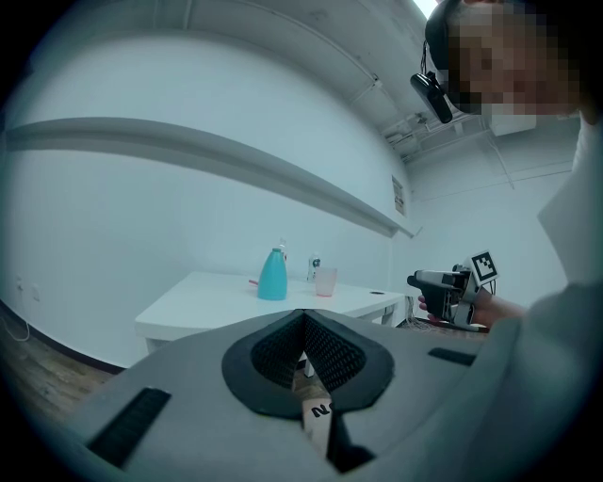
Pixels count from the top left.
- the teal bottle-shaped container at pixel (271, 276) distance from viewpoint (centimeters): 36.3
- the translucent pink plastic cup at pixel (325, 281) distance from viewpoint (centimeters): 45.9
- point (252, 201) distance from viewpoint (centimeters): 86.7
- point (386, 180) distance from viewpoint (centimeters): 168.2
